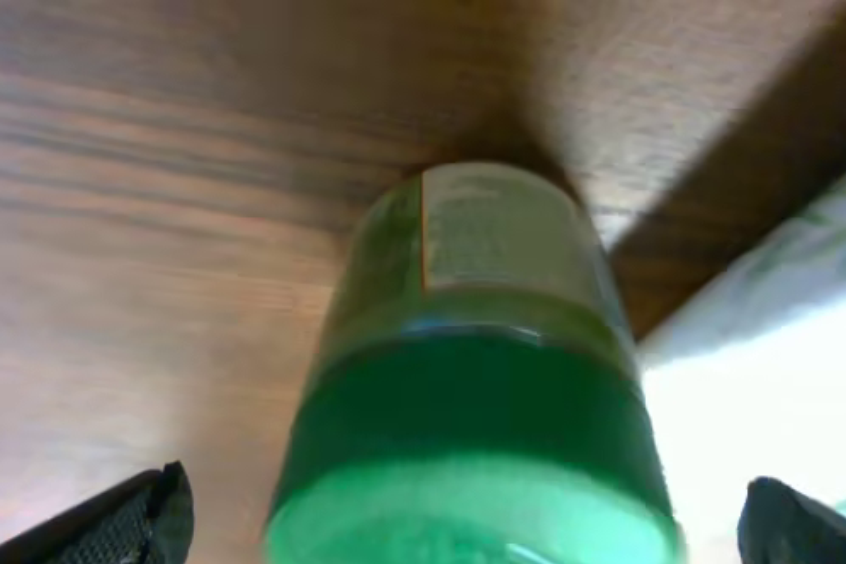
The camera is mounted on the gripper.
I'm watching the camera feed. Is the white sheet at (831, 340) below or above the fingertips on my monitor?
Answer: Above.
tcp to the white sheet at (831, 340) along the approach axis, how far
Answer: About 2.8 centimetres.
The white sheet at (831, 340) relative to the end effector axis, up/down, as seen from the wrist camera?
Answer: Up 1.7 centimetres.
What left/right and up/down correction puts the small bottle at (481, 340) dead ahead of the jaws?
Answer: Right 0.5 centimetres, up 3.3 centimetres.
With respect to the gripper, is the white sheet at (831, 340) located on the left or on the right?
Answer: Right.
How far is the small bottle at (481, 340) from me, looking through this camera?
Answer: About 8.0 centimetres.
